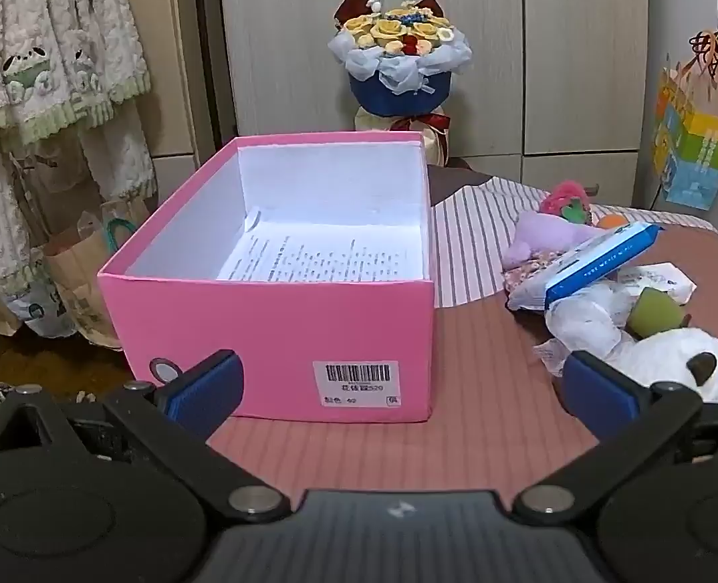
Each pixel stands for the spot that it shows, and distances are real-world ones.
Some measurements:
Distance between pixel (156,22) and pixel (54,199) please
0.654 m
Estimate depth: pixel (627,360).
I'd estimate 0.275 m.
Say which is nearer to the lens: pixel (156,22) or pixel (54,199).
Pixel (156,22) is nearer the lens.
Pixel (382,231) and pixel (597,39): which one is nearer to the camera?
Pixel (382,231) sits closer.
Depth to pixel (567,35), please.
The camera is 1.014 m from pixel (567,35).
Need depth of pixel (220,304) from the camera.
Estimated at 0.276 m.
